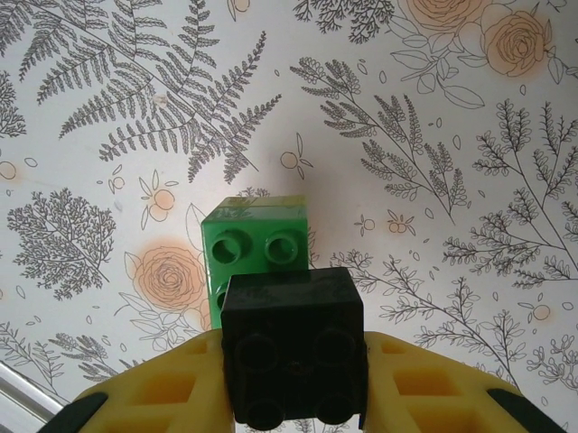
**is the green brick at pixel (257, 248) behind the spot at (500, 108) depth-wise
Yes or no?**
No.

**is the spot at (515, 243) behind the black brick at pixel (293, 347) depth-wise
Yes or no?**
Yes.

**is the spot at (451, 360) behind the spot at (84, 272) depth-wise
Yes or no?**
No.

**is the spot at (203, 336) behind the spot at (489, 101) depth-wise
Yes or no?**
No.

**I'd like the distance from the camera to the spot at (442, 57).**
It's about 16.0 centimetres away.

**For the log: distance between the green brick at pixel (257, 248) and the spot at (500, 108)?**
14.1 centimetres or so.

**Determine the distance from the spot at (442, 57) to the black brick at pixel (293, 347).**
My estimate is 14.8 centimetres.

